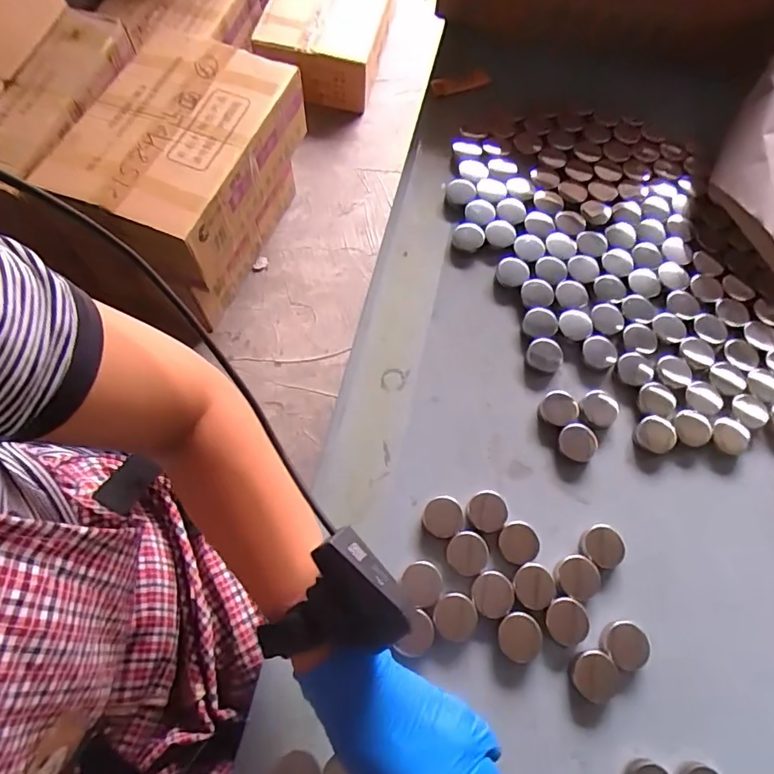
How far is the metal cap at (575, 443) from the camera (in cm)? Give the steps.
Edge pixels: (578, 422), (578, 463)
Real span: about 3.6 cm
Apparent span = 463 - 422 = 41 px
Focal length: about 510 px
Distance = focal length * real span / apparent span = 510 * 3.6 / 41 = 44.8 cm
